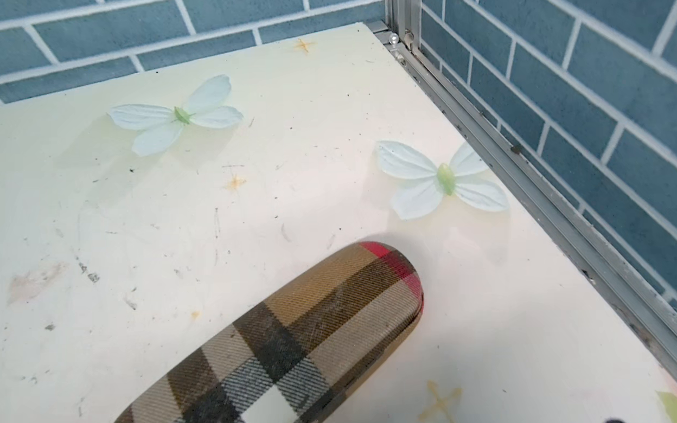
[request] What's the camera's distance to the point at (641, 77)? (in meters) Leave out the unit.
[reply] 0.211
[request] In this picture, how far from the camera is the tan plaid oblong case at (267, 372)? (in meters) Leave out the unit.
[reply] 0.168
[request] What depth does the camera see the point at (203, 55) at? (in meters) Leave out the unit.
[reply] 0.440
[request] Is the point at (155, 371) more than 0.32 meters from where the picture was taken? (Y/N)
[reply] N
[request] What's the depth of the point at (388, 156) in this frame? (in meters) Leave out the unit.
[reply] 0.309
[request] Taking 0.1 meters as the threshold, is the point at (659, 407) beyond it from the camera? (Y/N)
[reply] Y
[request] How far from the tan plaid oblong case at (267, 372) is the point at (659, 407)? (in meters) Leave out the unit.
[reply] 0.202
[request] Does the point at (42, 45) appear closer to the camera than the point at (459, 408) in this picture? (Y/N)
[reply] N
